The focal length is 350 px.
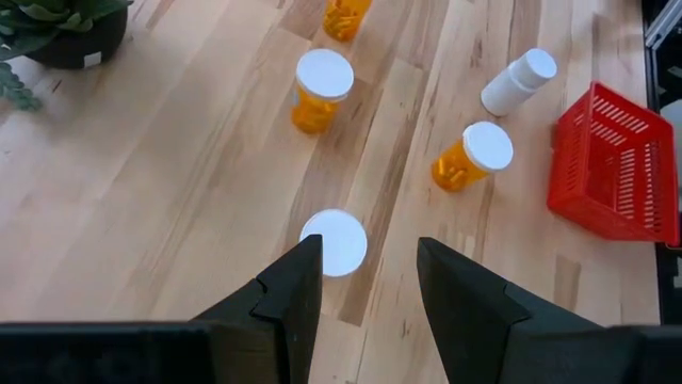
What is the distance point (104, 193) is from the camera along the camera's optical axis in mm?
260

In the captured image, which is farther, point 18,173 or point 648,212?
point 648,212

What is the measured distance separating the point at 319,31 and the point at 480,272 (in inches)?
13.69

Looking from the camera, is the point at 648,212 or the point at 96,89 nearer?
the point at 96,89

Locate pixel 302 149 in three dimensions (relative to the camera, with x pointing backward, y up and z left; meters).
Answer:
(-0.315, 0.042, 0.037)

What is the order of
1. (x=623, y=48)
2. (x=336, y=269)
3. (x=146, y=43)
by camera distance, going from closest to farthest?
(x=336, y=269) < (x=146, y=43) < (x=623, y=48)

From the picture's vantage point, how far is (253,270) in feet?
0.89

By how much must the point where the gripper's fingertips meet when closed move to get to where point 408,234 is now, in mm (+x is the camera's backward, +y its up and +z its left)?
(-207, -16, -50)

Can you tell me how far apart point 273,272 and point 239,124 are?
0.26 meters

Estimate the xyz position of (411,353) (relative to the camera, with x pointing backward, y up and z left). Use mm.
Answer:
(-284, -130, -57)

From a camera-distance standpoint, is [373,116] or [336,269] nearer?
[336,269]

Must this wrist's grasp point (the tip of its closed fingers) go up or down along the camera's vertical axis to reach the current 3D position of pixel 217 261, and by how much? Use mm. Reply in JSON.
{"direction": "down", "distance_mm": 32}

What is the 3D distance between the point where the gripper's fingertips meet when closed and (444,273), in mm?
30

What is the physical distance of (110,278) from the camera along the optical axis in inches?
9.59

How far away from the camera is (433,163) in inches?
13.66

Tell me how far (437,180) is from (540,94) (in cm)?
20.8

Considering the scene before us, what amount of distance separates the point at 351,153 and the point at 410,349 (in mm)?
180

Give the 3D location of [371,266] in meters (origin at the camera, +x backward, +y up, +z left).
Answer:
(-0.298, -0.061, -0.024)

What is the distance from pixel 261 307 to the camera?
0.06 metres

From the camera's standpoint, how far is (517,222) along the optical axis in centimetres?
35.4

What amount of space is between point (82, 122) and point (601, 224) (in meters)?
0.49

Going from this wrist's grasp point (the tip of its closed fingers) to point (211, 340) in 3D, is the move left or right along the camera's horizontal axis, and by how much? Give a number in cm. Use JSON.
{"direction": "left", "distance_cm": 2.3}

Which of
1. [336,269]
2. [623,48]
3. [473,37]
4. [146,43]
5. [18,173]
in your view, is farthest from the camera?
[623,48]

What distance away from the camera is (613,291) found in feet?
1.18

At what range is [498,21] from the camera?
1.476 feet

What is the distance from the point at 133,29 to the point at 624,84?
0.61 metres

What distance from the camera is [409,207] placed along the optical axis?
12.84 inches
